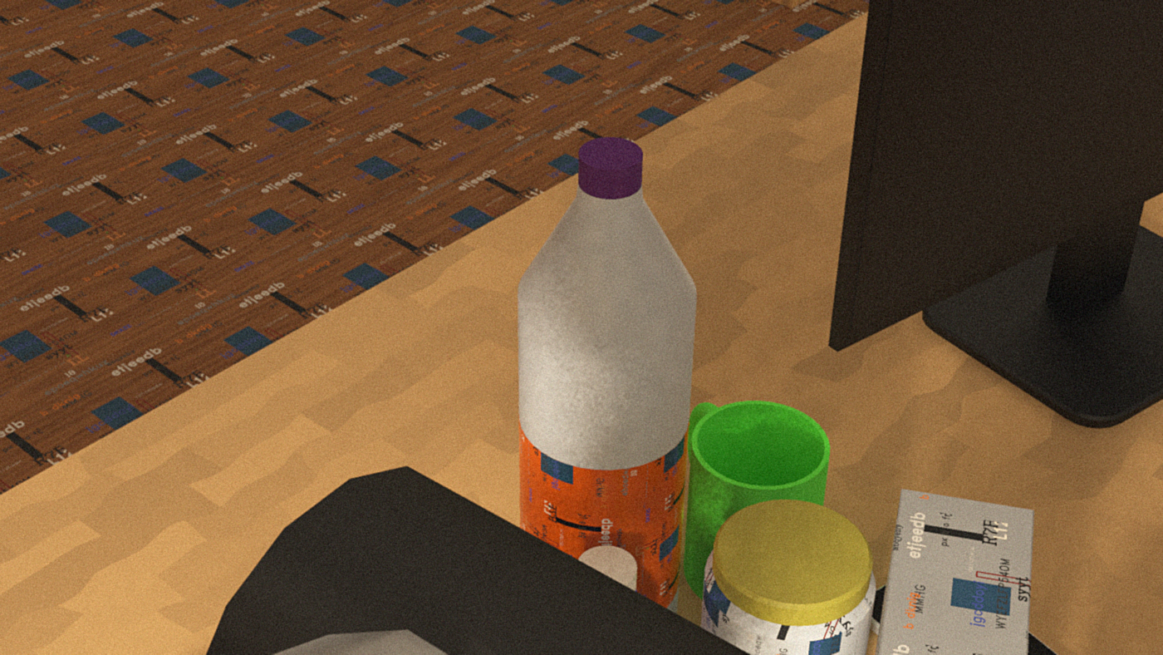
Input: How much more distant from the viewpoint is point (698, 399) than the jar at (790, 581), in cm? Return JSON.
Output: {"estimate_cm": 30.4}
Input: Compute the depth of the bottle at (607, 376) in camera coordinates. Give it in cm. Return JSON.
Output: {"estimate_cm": 84.2}
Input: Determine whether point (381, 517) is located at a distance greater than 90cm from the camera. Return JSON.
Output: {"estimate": false}
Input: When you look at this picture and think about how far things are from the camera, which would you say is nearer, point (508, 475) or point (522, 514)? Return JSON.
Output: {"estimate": "point (522, 514)"}
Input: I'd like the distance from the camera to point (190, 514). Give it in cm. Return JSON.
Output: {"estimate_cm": 107.4}
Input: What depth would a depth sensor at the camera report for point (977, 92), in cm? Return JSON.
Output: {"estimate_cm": 101.3}
